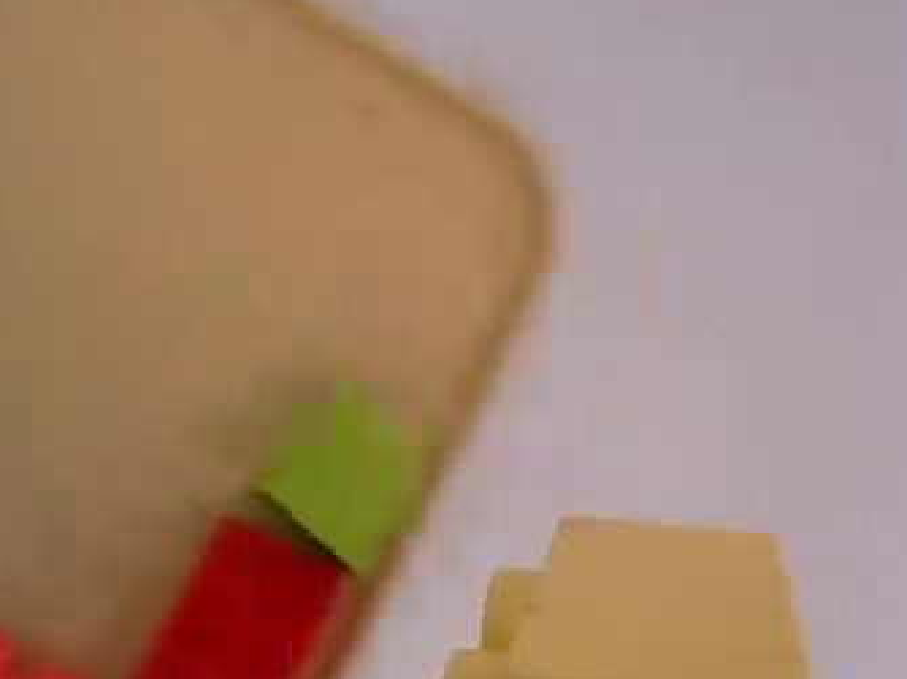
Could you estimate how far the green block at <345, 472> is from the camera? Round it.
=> 23 cm
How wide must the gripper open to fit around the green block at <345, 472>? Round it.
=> 3 cm
